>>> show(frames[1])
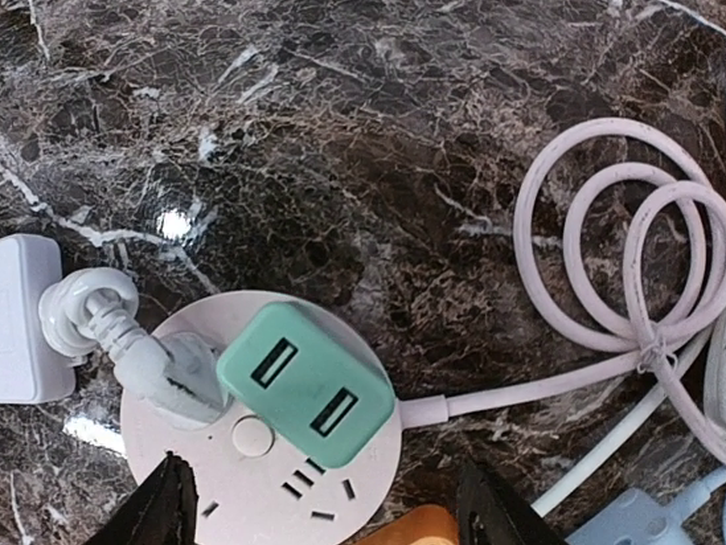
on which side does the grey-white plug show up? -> left
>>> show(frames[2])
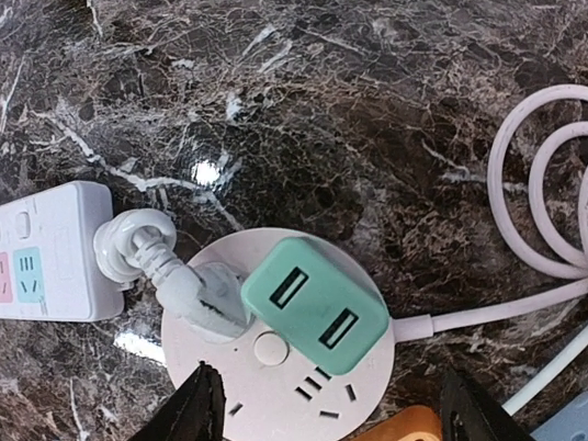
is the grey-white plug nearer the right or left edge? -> left
